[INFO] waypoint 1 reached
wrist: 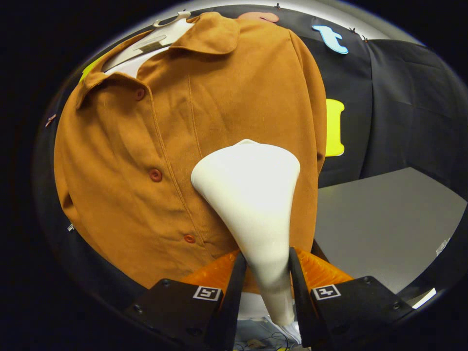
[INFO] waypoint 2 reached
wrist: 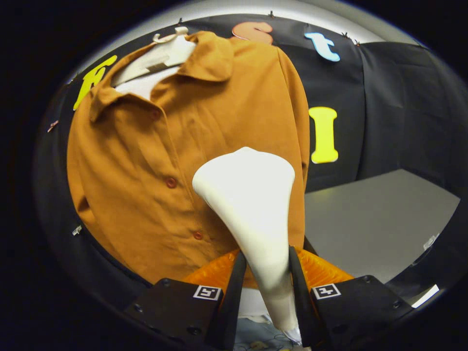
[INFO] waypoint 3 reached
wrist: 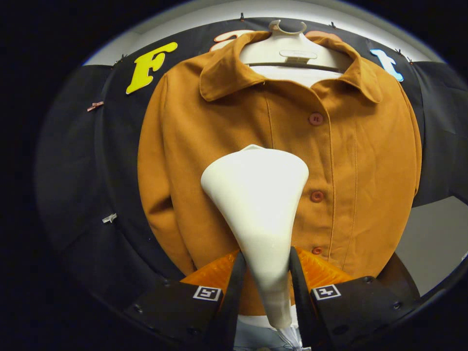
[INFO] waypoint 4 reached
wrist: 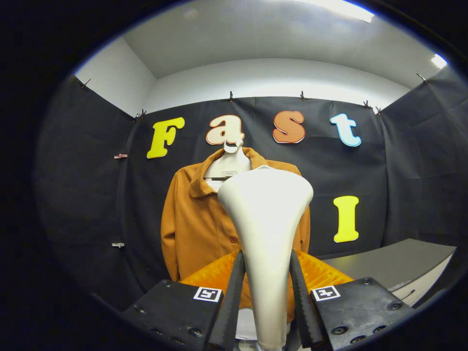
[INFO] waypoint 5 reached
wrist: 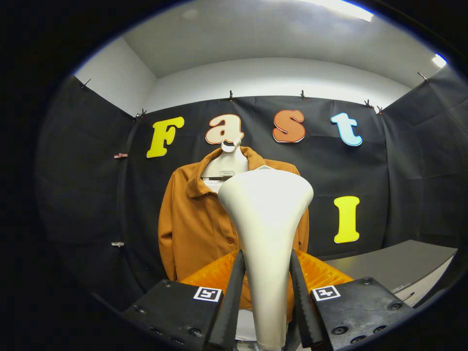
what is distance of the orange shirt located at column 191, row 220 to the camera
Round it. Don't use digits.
forty-one centimetres
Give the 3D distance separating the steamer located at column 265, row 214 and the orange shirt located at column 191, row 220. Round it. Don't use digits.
thirty-four centimetres
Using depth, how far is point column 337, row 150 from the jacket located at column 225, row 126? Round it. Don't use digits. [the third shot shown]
twelve centimetres
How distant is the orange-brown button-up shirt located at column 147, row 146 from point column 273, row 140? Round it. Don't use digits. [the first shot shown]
thirteen centimetres
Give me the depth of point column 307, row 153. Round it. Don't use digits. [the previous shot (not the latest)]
eighty-five centimetres
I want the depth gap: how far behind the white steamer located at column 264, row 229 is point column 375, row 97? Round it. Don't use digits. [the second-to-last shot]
seventy-nine centimetres
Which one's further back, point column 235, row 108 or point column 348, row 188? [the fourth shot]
point column 235, row 108
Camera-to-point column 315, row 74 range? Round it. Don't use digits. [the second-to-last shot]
one hundred eight centimetres
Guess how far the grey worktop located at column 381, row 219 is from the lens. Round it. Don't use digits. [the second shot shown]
twenty-one centimetres
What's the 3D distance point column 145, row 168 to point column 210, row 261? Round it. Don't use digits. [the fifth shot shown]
eighty-five centimetres
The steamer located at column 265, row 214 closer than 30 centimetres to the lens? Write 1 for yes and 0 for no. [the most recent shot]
1
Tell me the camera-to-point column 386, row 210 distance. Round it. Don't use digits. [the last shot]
sixty-four centimetres
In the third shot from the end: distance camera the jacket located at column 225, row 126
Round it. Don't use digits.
sixteen centimetres
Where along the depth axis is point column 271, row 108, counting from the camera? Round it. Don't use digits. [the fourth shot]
ninety-five centimetres
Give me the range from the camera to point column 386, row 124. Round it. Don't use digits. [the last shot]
seventy-four centimetres
